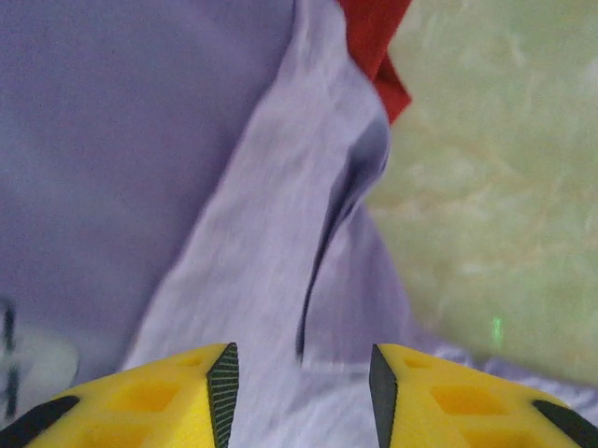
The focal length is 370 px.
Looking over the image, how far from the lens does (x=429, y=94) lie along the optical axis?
0.197 m

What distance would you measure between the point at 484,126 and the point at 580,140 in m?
0.062

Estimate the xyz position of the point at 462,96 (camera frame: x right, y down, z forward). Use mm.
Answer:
(89, -70, 200)

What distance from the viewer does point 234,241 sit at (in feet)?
0.372

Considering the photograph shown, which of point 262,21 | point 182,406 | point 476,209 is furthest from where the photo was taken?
point 476,209

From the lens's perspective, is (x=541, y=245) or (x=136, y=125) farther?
(x=541, y=245)

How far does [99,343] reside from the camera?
0.107 meters

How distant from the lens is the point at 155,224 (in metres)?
0.103

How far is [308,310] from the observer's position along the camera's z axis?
16.2cm

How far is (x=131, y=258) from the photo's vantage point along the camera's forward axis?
0.343 ft

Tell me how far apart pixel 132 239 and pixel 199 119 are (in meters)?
0.039

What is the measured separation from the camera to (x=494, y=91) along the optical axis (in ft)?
0.661

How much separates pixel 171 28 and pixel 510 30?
7.38 inches

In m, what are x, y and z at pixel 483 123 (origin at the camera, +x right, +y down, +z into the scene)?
(0.103, -0.056, 0.203)

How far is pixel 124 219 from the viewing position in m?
0.103

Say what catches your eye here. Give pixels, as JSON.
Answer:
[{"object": "lavender t-shirt", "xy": [271, 243]}]

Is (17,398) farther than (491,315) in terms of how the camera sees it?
No
